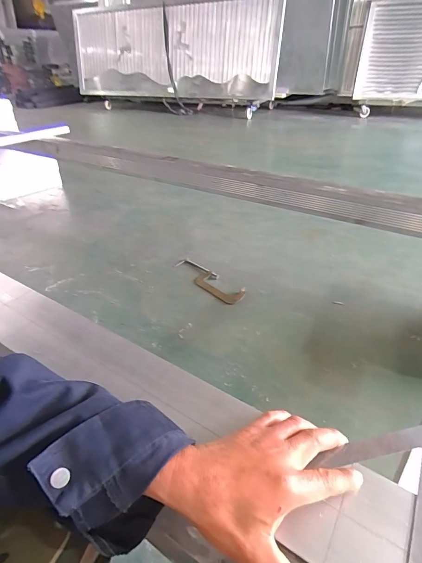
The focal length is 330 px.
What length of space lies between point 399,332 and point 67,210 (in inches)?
81.01

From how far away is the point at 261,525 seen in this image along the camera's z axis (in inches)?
9.83

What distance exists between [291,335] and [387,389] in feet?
1.09

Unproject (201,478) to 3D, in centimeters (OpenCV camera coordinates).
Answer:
(-0.7, 15.6, 26.0)

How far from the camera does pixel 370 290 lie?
1.41 meters

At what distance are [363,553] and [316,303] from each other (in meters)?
1.10

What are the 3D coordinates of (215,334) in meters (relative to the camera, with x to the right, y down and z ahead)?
(0.016, 0.193, 1.195)

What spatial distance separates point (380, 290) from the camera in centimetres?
140.4

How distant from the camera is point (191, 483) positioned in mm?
258

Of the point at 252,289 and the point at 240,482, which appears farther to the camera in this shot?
the point at 252,289

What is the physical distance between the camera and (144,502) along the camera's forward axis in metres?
0.32

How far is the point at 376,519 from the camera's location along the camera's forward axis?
0.935 feet

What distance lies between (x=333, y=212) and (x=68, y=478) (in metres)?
1.15

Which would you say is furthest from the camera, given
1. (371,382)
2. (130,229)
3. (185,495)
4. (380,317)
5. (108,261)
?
(130,229)

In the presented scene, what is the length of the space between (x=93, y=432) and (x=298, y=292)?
1202mm

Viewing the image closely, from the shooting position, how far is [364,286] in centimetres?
142.4

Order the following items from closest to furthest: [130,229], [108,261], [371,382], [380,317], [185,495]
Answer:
[185,495] < [371,382] < [380,317] < [108,261] < [130,229]

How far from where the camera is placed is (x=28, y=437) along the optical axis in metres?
0.27

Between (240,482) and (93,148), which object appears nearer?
(240,482)

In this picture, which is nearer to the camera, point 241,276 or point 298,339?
point 298,339

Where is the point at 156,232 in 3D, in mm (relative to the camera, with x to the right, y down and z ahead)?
(-292, -267, 1777)

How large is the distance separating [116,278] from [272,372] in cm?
80.9

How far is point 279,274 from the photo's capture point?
1.49 m
